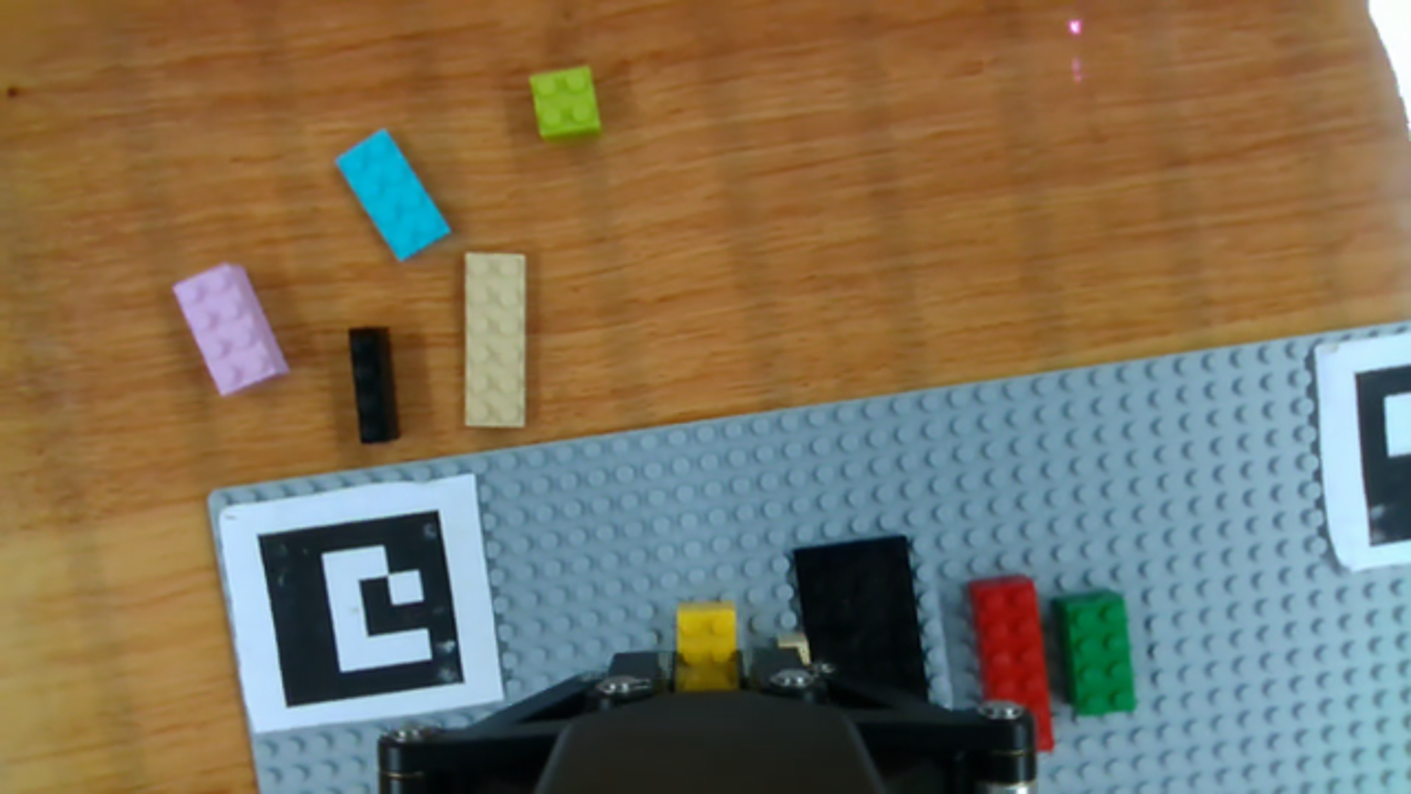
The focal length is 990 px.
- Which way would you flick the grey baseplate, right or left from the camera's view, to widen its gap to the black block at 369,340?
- right
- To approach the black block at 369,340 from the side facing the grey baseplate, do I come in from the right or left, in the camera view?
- right
